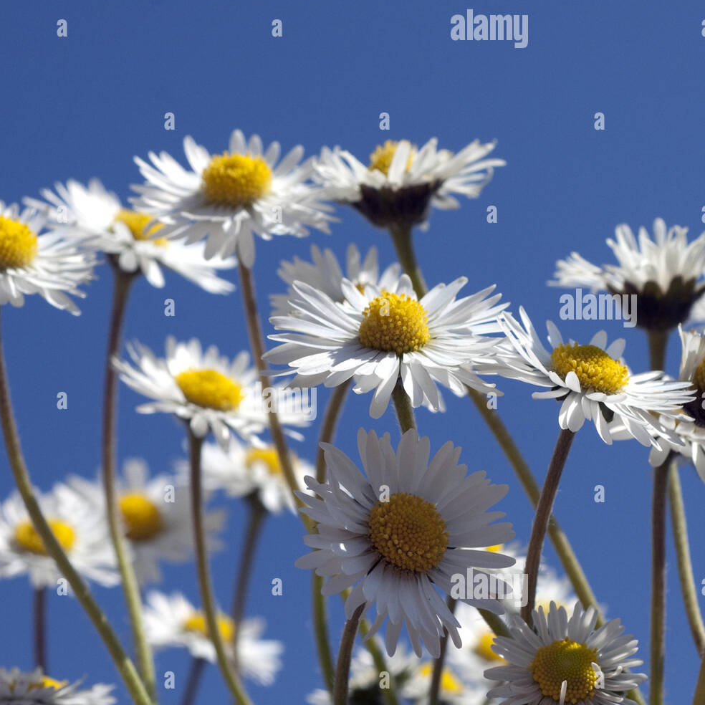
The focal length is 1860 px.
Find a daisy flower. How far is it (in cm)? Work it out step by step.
Pixel: (387, 339)
Edges: (272, 339), (499, 339)
Span in pixels = 499 − 272 = 227 px
Physical span ≈ 2.3 cm
Distance = focal length × physical span / span in pixels = 1860 × 2.3 / 227 = 18.8 cm
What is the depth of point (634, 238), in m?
0.229
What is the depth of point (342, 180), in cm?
22.5
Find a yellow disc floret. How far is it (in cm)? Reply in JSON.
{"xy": [408, 532], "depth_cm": 17.7}
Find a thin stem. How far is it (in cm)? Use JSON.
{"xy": [60, 555], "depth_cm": 21.0}
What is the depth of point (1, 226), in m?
0.223
